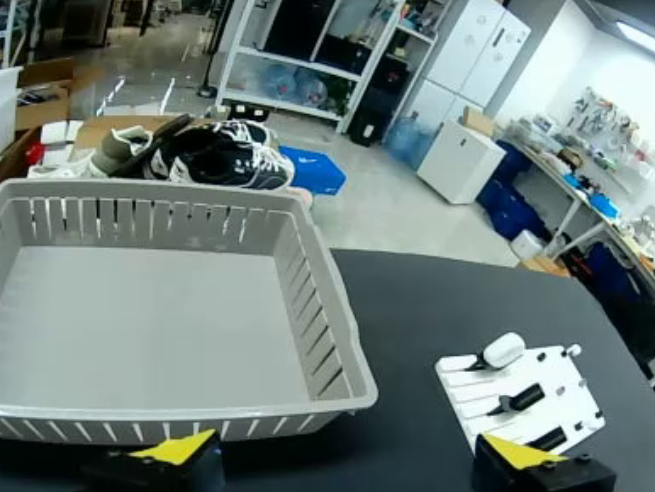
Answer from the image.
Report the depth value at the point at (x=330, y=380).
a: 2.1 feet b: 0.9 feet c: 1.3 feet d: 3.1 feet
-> b
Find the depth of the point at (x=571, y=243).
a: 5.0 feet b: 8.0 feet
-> b
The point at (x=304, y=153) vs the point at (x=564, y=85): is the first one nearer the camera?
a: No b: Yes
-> b
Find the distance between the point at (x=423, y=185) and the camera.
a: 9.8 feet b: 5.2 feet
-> a
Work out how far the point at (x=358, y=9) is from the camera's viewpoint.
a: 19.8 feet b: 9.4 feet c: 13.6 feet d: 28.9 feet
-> b
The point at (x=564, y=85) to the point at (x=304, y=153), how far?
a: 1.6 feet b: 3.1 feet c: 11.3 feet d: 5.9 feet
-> c
